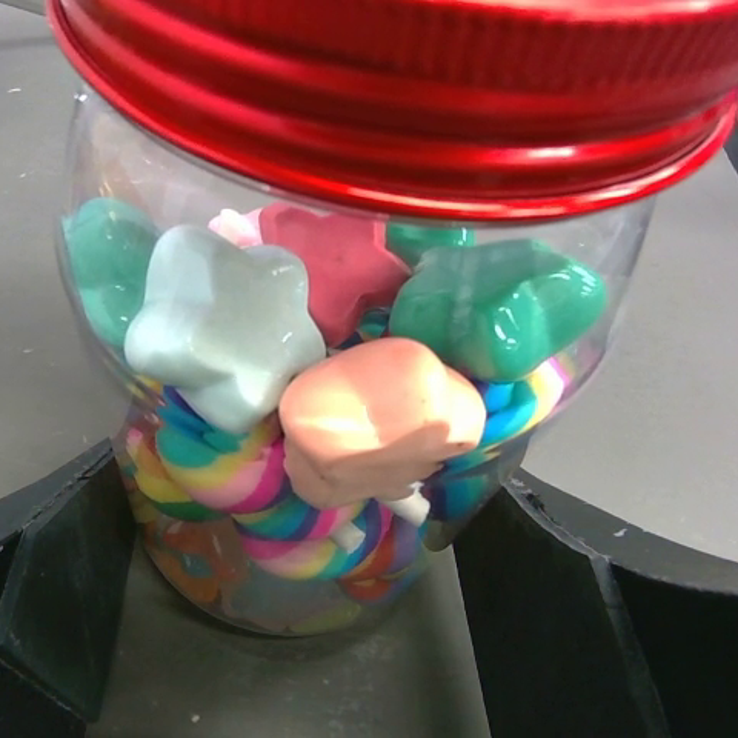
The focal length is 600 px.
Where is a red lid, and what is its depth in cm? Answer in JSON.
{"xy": [431, 108], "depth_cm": 4.7}
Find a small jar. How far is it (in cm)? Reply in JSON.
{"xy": [349, 239], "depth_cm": 6.3}
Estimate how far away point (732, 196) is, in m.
0.247
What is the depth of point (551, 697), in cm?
8.5
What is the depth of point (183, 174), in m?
0.065
